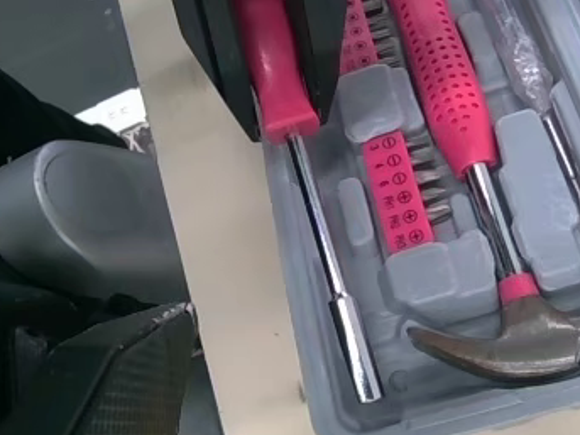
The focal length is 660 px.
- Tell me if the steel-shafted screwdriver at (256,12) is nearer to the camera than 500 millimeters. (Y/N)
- Y
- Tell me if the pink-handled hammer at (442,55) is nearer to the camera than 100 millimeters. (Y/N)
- N
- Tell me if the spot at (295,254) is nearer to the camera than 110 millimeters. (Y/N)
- N
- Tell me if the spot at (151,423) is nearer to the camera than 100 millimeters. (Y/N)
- Y
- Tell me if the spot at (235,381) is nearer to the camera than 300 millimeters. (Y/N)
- Y
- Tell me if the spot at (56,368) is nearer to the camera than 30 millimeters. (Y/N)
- N
